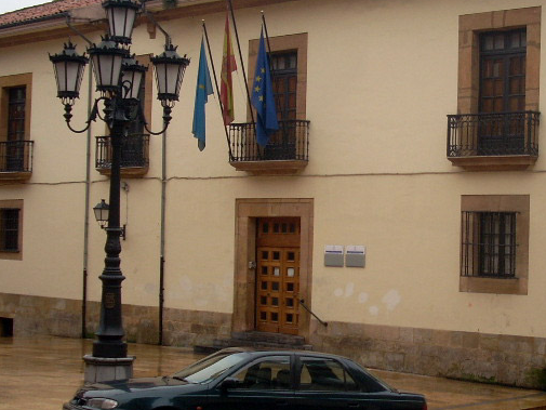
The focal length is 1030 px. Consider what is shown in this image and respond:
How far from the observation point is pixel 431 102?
1695cm

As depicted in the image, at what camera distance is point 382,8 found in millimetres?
17741

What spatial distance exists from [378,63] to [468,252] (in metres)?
3.73

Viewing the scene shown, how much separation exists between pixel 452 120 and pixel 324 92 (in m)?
2.91

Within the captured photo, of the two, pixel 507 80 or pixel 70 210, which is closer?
pixel 507 80

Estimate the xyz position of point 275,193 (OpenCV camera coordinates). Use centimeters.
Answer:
(5, -22, 1924)

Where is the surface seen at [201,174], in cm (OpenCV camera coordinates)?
(-139, -60, 2053)

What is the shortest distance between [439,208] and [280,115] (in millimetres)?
4050

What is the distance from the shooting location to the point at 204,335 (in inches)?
794

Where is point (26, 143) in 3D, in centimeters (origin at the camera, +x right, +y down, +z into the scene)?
(-560, -141, 2434)

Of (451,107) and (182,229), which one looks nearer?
(451,107)

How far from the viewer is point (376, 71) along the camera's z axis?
698 inches

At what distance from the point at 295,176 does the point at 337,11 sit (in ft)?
10.1

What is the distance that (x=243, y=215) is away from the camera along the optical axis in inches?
775

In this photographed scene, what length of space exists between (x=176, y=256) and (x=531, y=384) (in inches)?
321

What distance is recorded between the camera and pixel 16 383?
1534 centimetres

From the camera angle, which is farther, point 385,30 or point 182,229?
point 182,229

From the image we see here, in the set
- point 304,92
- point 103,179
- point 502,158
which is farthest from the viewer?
point 103,179

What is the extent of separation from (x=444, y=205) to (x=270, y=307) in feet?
14.3

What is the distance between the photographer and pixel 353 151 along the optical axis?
18.1 meters

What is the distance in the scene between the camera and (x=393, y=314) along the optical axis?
1725cm

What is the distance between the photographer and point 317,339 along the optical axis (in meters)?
18.3

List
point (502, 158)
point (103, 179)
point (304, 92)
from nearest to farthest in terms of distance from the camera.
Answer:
point (502, 158) → point (304, 92) → point (103, 179)
